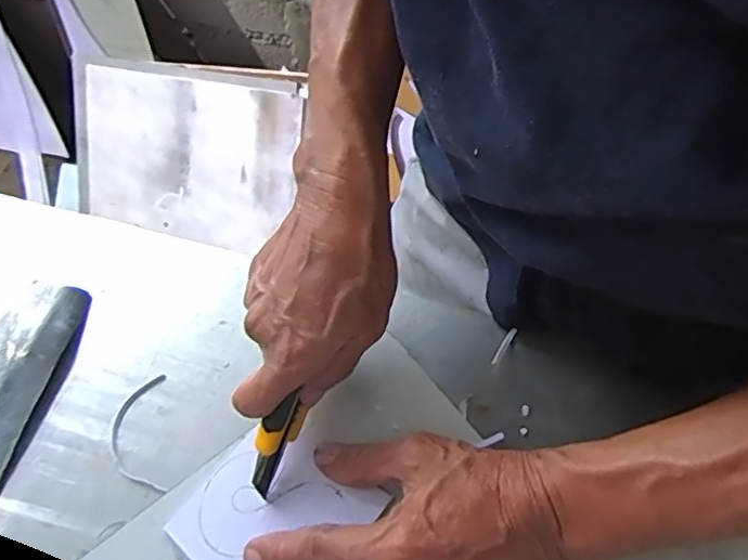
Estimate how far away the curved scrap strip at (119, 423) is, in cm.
38.2
